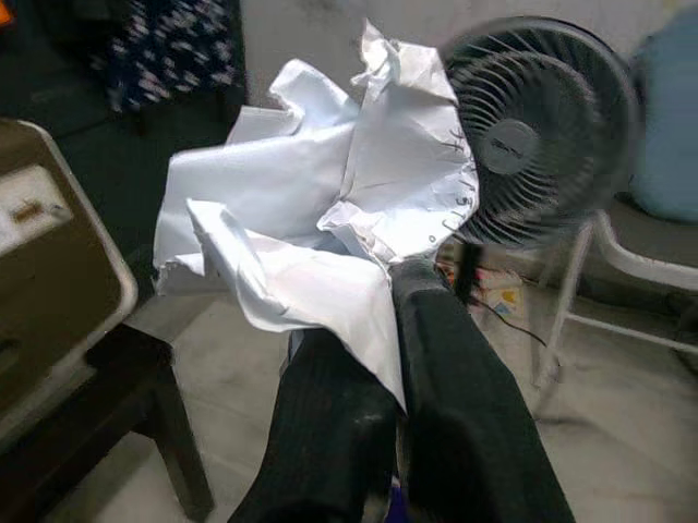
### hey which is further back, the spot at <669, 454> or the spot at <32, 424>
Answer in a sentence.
My answer is the spot at <669, 454>.

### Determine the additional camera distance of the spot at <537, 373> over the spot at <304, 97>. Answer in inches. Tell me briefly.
Just about 37.0 inches.

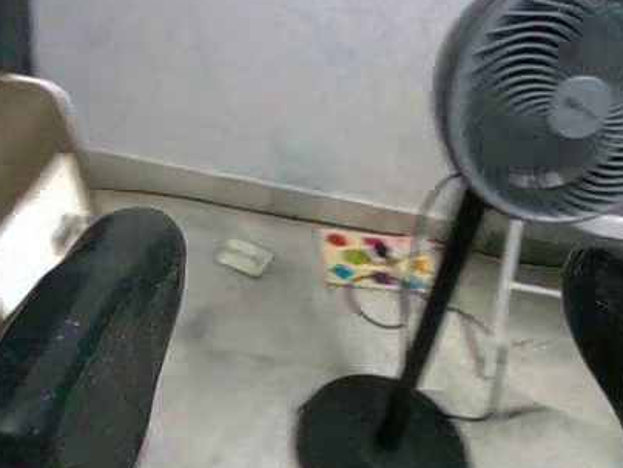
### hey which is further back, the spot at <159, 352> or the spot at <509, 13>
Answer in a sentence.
My answer is the spot at <509, 13>.

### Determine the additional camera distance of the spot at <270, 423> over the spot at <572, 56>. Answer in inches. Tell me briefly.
Just about 17.2 inches.

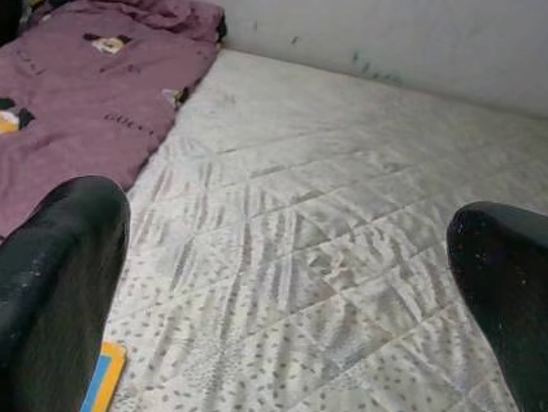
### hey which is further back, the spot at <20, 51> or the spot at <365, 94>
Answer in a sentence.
My answer is the spot at <365, 94>.

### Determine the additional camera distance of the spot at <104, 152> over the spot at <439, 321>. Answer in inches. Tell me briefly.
Just about 5.2 inches.

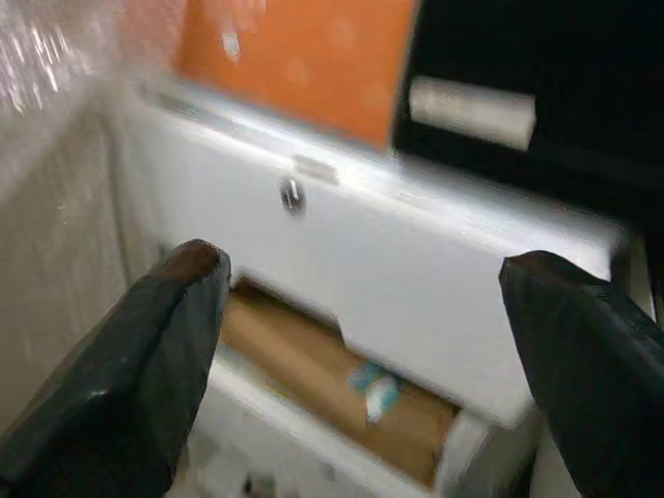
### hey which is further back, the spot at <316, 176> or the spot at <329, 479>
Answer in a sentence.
My answer is the spot at <329, 479>.

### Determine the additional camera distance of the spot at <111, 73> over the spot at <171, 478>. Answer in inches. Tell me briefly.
Just about 8.0 inches.

